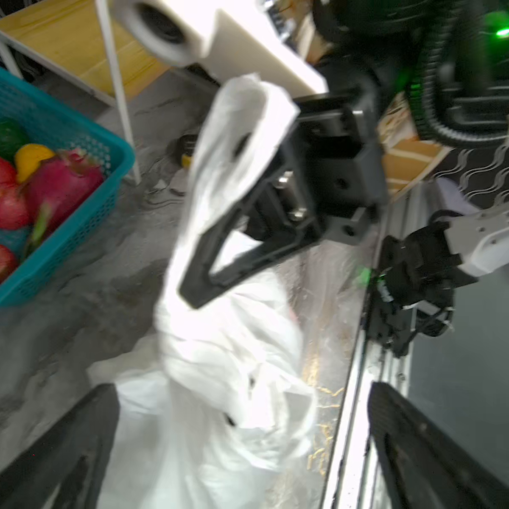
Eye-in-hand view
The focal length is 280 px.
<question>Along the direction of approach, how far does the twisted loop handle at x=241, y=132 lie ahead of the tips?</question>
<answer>about 66 millimetres</answer>
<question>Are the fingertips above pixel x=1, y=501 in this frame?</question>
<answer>yes</answer>
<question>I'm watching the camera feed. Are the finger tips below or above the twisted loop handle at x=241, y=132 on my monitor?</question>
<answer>below</answer>
